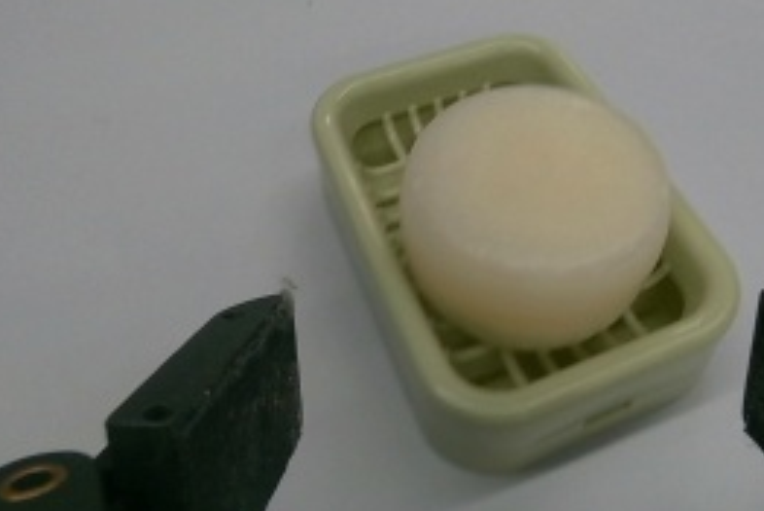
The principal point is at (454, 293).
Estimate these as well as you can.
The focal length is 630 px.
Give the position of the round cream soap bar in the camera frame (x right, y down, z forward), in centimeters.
(1.8, -1.9, 14.4)
